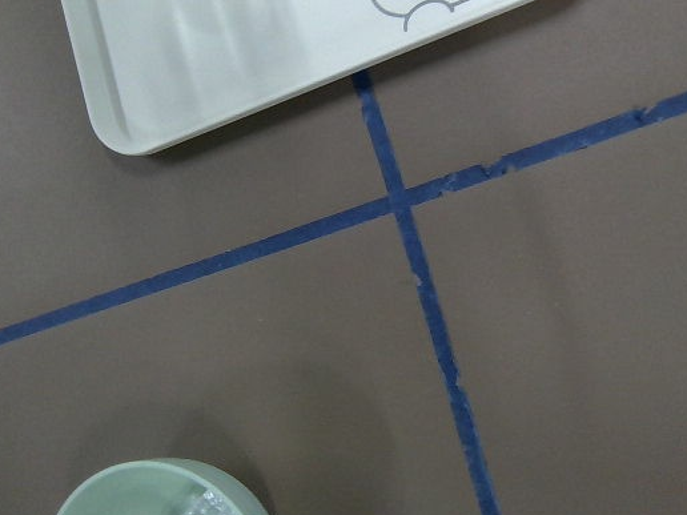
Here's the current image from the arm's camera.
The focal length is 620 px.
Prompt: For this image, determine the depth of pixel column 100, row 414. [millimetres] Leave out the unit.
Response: 392

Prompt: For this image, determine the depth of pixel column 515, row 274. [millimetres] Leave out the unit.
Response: 319

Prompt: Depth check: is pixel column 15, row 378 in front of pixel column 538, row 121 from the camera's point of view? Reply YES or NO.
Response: NO.

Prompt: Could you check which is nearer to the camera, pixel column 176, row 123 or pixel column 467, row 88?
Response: pixel column 467, row 88

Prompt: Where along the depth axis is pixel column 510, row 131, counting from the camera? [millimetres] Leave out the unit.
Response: 321

